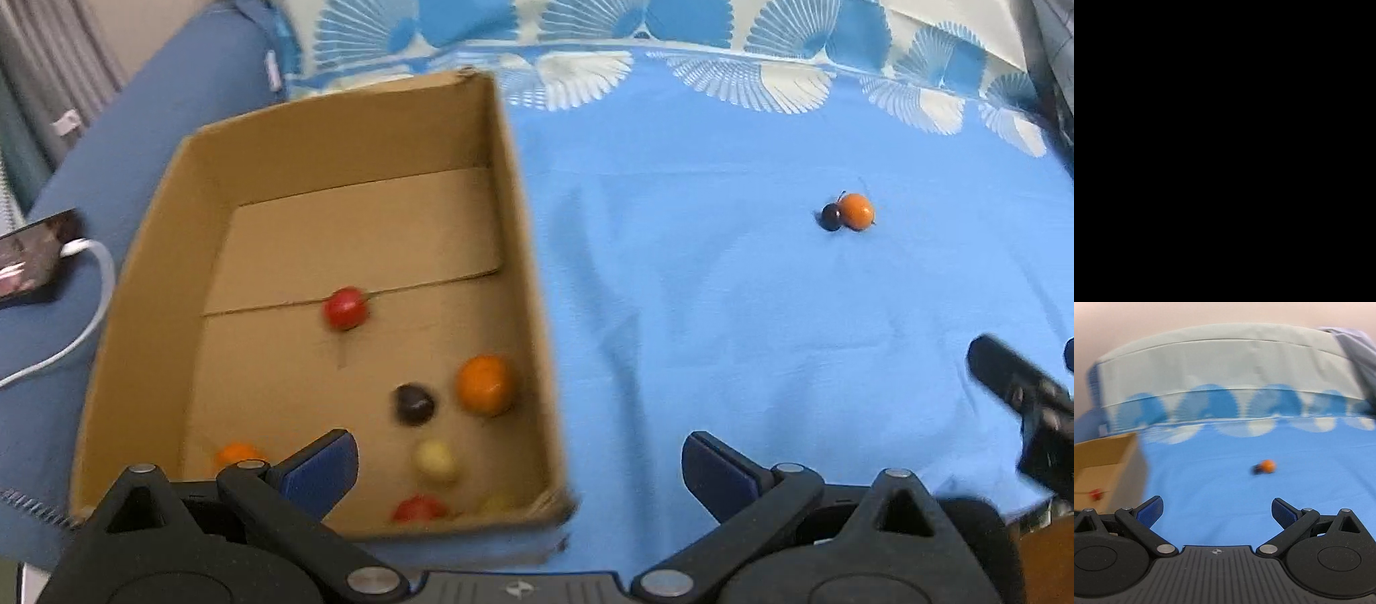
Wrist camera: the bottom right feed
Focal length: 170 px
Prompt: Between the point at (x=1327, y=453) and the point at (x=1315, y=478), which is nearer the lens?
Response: The point at (x=1315, y=478).

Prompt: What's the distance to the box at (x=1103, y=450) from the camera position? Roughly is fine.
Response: About 48 centimeters.

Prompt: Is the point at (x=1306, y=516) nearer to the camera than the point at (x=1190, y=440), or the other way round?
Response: The point at (x=1306, y=516).

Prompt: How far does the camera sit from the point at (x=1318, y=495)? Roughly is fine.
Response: About 39 centimeters.

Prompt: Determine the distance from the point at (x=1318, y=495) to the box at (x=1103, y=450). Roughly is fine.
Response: About 66 centimeters.

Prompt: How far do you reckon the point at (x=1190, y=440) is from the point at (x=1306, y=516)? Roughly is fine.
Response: About 59 centimeters.

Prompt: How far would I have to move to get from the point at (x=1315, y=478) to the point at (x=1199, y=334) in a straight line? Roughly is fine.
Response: About 69 centimeters.

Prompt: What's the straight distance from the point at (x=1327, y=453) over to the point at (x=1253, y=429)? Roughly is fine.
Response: About 29 centimeters.

